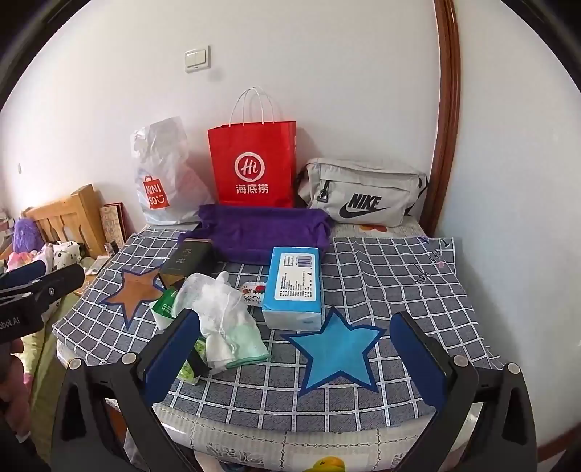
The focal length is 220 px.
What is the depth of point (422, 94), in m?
0.51
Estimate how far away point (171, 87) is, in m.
0.52
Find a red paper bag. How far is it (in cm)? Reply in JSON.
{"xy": [253, 156], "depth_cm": 56.0}
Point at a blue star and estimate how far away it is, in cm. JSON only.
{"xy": [336, 351], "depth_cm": 31.6}
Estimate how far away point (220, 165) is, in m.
0.58
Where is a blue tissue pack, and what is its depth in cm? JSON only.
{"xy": [293, 300], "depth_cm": 33.5}
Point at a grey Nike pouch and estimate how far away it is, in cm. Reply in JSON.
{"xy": [356, 192], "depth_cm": 58.2}
